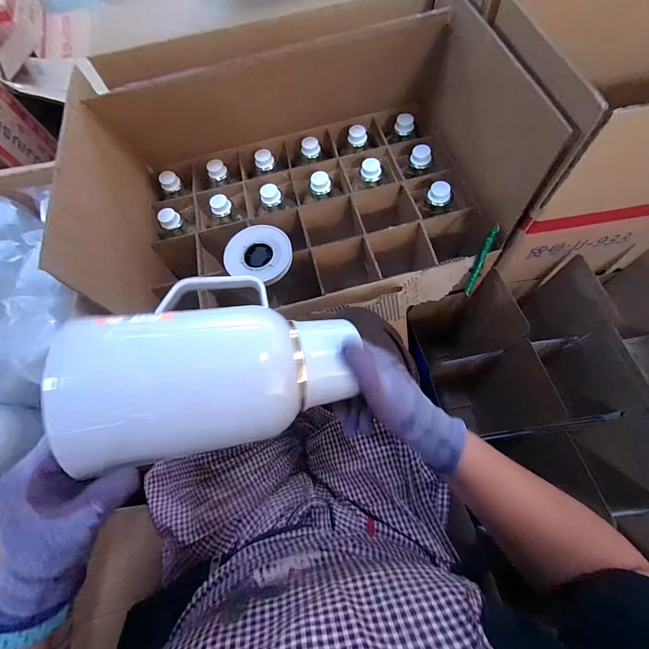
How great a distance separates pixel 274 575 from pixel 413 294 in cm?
46.8

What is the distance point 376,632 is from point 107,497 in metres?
0.200

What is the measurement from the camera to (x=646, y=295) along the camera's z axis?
591 millimetres

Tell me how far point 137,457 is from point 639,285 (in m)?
0.828

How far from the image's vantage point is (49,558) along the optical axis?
21.6cm

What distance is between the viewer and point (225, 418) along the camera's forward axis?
254 mm

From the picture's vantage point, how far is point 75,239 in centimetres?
46.4

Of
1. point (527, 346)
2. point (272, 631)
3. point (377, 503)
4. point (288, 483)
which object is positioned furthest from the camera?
point (527, 346)

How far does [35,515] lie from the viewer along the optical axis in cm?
21.5

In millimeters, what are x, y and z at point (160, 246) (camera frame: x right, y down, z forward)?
(-349, -164, 685)

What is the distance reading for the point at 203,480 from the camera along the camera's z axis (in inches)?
16.98

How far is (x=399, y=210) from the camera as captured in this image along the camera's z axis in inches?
30.21

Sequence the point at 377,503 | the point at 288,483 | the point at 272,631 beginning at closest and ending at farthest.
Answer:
the point at 272,631 < the point at 377,503 < the point at 288,483

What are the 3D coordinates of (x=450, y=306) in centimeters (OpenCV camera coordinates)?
(28.6, -4.1, 73.4)

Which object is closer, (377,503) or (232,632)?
(232,632)

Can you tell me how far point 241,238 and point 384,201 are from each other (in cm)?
32.8

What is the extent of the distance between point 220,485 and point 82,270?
1.175 ft

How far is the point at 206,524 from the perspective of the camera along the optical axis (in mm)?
415

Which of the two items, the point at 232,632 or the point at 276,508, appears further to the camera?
the point at 276,508

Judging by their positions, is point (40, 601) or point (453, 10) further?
point (453, 10)

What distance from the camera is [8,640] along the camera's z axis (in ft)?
0.729

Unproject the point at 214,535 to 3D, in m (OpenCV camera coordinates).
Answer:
(-0.141, 0.269, 0.413)

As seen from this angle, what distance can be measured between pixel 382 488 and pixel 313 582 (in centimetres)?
16.2
